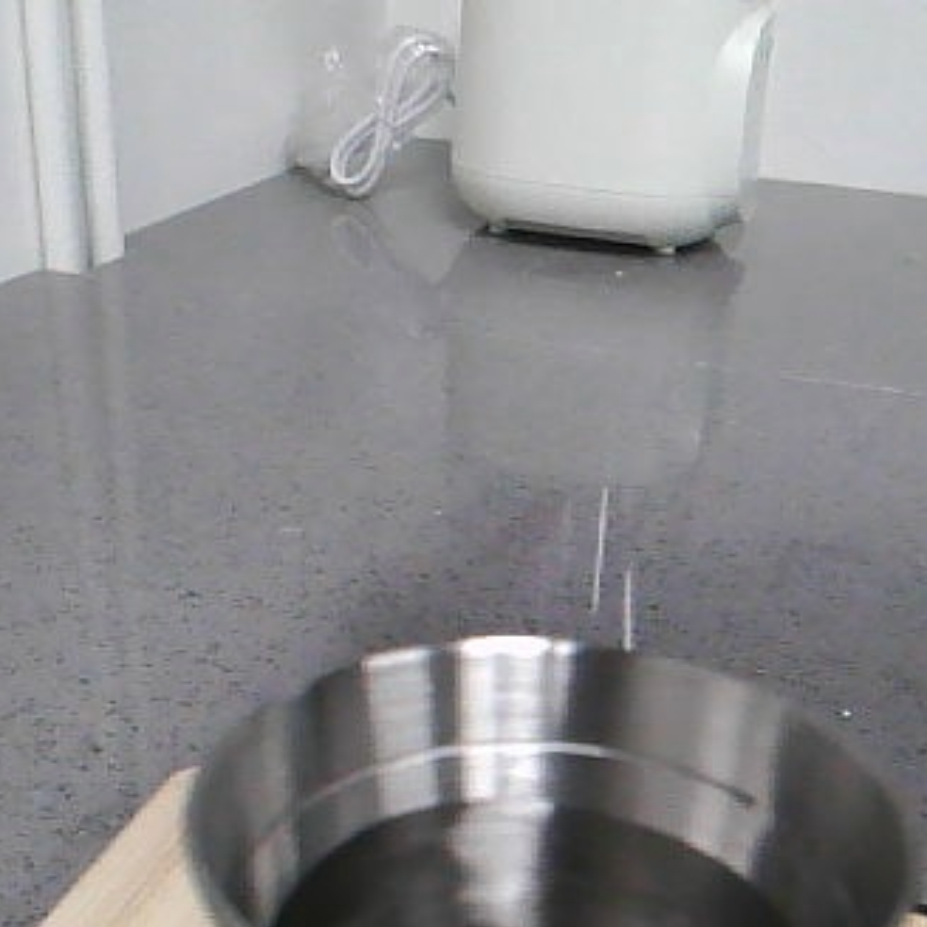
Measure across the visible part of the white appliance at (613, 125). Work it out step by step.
Actual span ≈ 20.7 cm
Endpoints: (456, 125), (758, 125)
Span in pixels = 758 - 456 = 302 px
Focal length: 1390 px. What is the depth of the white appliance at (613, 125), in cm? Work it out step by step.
Distance = focal length × actual span / span in pixels = 1390 × 20.7 / 302 = 95.3 cm
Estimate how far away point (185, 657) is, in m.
0.43
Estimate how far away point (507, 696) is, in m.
0.11
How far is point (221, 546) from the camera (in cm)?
50.8
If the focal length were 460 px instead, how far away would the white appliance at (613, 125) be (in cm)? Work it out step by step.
Distance = focal length × actual span / span in pixels = 460 × 20.7 / 302 = 31.5 cm
